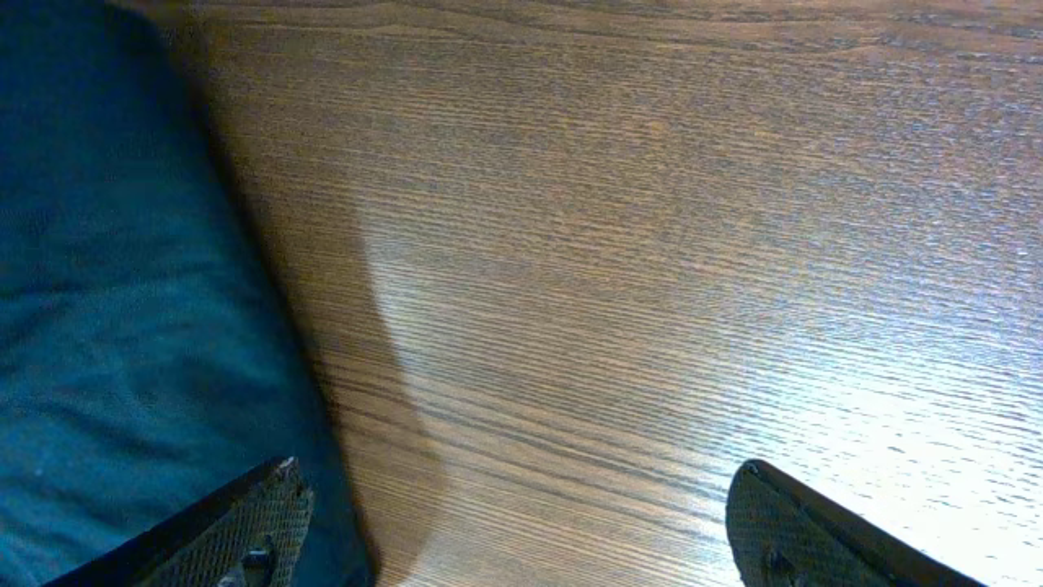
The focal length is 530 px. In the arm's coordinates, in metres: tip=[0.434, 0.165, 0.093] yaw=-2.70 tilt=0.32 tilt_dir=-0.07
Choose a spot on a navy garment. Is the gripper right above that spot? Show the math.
Navy garment: at (160, 393)
Going straight down, the gripper lands at: (596, 316)
Error right in the picture ≈ -0.156 m
Error up in the picture ≈ -0.033 m
Picture right, in the arm's axes = (cos(yaw), sin(yaw)) = (cos(-2.70), sin(-2.70)) = (-0.904, -0.427)
Picture up, in the arm's axes = (-sin(yaw), cos(yaw)) = (0.427, -0.904)
Move = error right × picture right + error up × picture up = -0.156 × (-0.904, -0.427) + (-0.033) × (0.427, -0.904) = (0.127, 0.096) m
Target = tip + move = (0.434, 0.165) + (0.127, 0.096) = (0.561, 0.261) m
Distance to move = √(0.127² + 0.096²) = 0.159 m
Lined up (within 0.02 m)? 0.159 ≥ 0.02, so no
